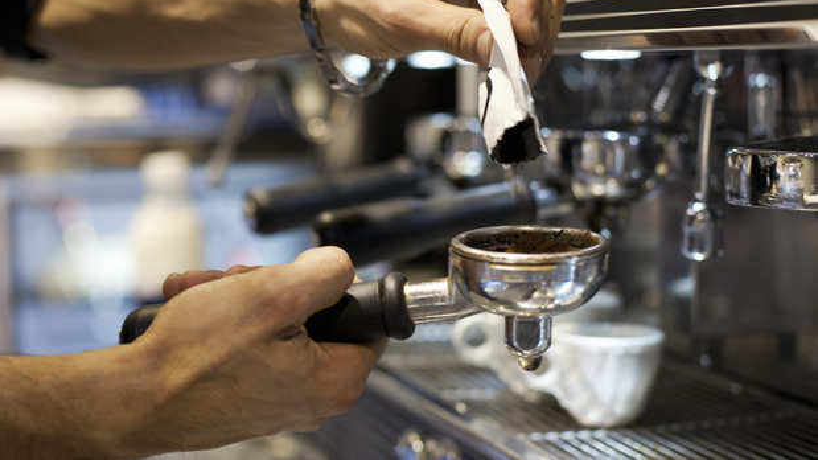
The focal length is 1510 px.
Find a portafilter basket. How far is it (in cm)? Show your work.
Location: (469, 288)
Opposite edges: (120, 340), (604, 268)
Size in pixels = √((604 - 120)² + (340 - 268)²) = 489 px
Actual size ≈ 20.8 cm
Depth = focal length × actual size / size in pixels = 1510 × 20.8 / 489 = 64.2 cm
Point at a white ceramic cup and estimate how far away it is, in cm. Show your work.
Location: (500, 358)
Opposite edges: (461, 360), (620, 308)
Size in pixels = √((620 - 461)² + (360 - 308)²) = 167 px
Actual size ≈ 10.0 cm
Depth = focal length × actual size / size in pixels = 1510 × 10.0 / 167 = 90.4 cm
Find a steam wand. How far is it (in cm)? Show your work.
Location: (701, 206)
Opposite edges: (701, 259), (711, 50)
Size in pixels = √((711 - 701)² + (259 - 50)²) = 209 px
Actual size ≈ 10.5 cm
Depth = focal length × actual size / size in pixels = 1510 × 10.5 / 209 = 75.9 cm
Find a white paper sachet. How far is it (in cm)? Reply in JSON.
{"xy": [506, 90], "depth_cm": 63.4}
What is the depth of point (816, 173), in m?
0.647
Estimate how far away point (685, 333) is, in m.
0.923
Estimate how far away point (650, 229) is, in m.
0.951
